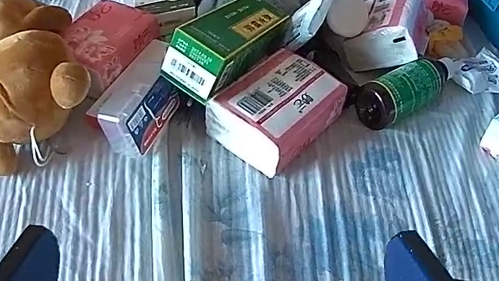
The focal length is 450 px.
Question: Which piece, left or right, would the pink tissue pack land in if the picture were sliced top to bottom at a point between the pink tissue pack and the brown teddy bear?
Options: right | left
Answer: right

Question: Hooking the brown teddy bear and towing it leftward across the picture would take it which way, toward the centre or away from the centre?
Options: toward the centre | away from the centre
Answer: away from the centre

